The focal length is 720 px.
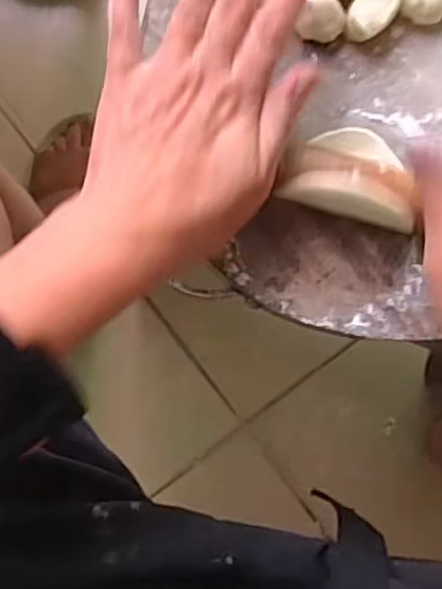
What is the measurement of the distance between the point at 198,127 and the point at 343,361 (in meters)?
0.537

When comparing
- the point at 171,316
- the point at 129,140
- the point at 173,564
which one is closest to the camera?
the point at 129,140

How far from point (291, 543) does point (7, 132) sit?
573mm

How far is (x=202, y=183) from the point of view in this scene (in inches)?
12.53

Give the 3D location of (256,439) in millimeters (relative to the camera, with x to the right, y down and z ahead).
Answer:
(37, 161, 806)

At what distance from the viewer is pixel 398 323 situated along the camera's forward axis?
1.244 ft

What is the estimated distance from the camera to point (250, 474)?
2.621ft

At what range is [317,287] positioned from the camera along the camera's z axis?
0.377 m

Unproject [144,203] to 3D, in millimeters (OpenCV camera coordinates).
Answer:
(-34, -40, 310)

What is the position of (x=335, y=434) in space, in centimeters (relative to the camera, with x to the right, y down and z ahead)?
(12.3, 15.4, 80.9)

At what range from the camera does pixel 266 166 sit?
0.330m

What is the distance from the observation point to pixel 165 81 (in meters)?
0.328

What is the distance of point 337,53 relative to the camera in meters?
0.389

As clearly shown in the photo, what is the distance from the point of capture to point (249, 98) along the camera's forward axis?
0.332m

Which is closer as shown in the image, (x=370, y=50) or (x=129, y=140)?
(x=129, y=140)

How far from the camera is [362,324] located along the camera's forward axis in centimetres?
37.8

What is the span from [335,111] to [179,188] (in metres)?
0.114

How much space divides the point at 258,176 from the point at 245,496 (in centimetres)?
54.0

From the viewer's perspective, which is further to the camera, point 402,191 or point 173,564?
point 173,564

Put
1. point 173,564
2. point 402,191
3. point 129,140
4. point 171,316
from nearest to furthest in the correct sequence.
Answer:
1. point 129,140
2. point 402,191
3. point 173,564
4. point 171,316

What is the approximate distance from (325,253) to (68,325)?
0.501 feet

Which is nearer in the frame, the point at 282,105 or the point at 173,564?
the point at 282,105

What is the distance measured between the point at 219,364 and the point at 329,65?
0.475 meters
